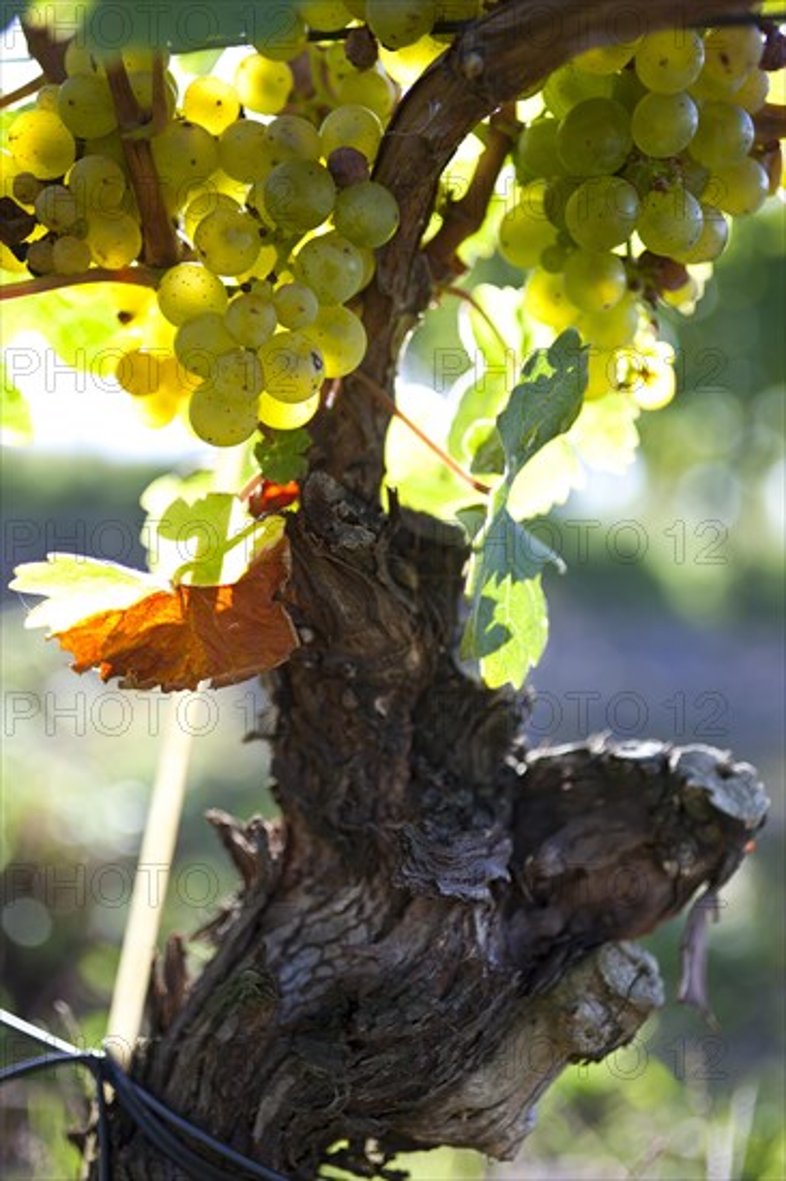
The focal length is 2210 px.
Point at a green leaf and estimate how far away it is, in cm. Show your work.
Pixel: (78, 589)
Endpoints: (11, 589), (159, 582)
Apparent size = √((159 − 11)² + (589 − 582)²) = 148 px
Real size ≈ 2.8 cm
Depth = focal length × real size / apparent size = 2210 × 2.8 / 148 = 41.8 cm
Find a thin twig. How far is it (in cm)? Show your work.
Pixel: (419, 432)
Endpoints: (355, 372), (486, 494)
Apparent size = √((486 − 355)² + (494 − 372)²) = 179 px
Real size ≈ 3.6 cm
Depth = focal length × real size / apparent size = 2210 × 3.6 / 179 = 44.4 cm
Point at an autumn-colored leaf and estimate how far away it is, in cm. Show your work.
Pixel: (192, 632)
Endpoints: (76, 660), (284, 610)
Apparent size = √((284 − 76)² + (660 − 610)²) = 214 px
Real size ≈ 4.0 cm
Depth = focal length × real size / apparent size = 2210 × 4.0 / 214 = 41.3 cm
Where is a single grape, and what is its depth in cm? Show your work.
Pixel: (595, 138)
Endpoints: (570, 172), (619, 104)
Apparent size = √((619 − 570)² + (172 − 104)²) = 84 px
Real size ≈ 1.6 cm
Depth = focal length × real size / apparent size = 2210 × 1.6 / 84 = 42.1 cm
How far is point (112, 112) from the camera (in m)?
0.395
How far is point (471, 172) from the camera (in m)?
0.456
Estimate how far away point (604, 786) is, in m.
0.485
